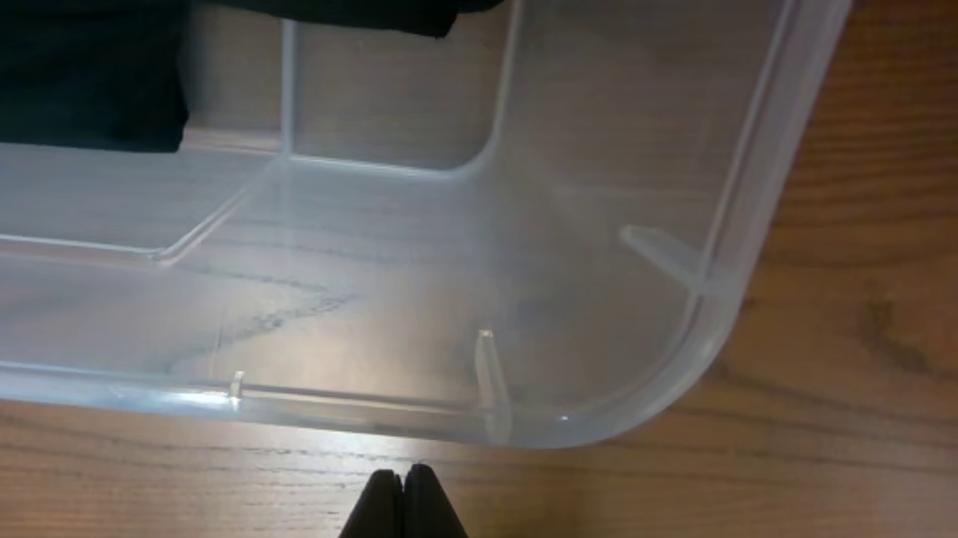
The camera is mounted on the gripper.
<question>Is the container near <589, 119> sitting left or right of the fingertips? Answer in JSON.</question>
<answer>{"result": "right"}</answer>
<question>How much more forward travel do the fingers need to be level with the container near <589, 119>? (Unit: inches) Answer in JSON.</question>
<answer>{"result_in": 5.5}</answer>
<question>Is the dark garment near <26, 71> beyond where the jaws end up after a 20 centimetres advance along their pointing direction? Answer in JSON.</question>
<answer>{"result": false}</answer>
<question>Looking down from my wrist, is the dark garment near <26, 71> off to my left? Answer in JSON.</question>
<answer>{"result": true}</answer>
